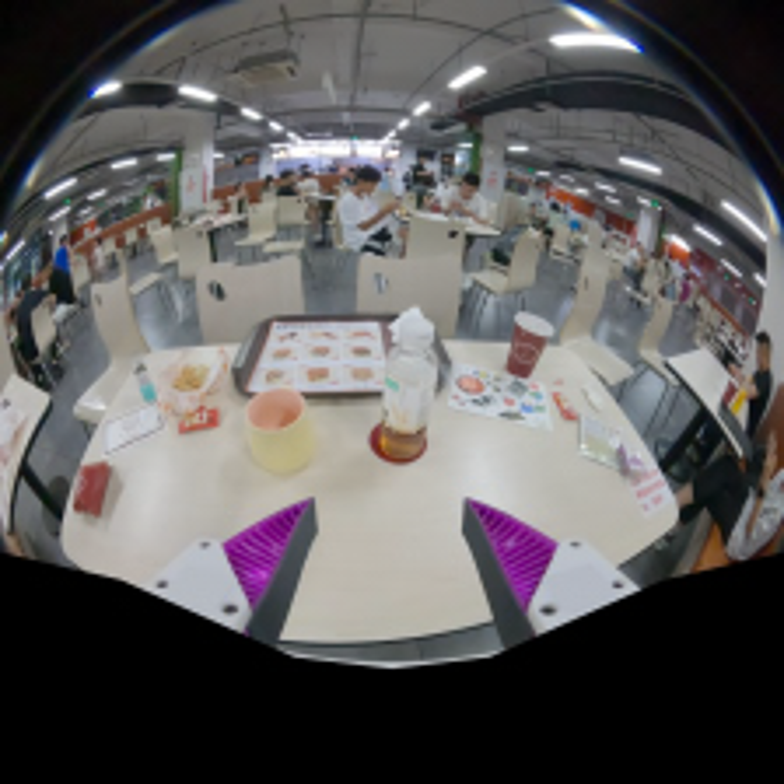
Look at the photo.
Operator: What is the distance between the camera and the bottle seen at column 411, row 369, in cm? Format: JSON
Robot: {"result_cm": 35.0}
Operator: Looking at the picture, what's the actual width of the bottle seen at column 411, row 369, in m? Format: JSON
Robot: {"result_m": 0.059}
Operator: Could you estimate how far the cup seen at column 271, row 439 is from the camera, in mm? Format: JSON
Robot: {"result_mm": 365}
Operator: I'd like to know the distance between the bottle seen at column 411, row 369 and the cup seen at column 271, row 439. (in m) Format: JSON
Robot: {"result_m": 0.196}
